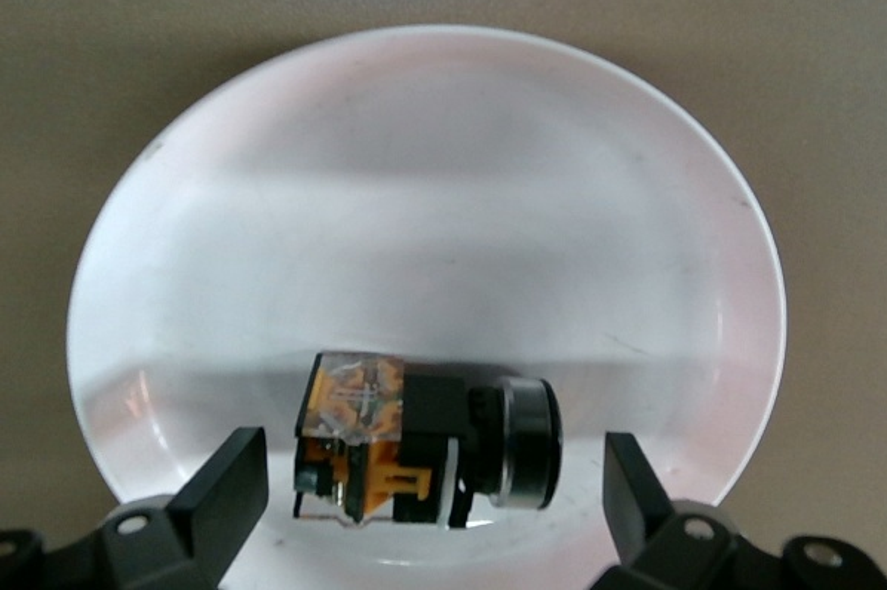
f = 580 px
### Teleop check: in the wrist view, should I jog up or down to line up with the plate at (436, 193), and how far?
72 millimetres up

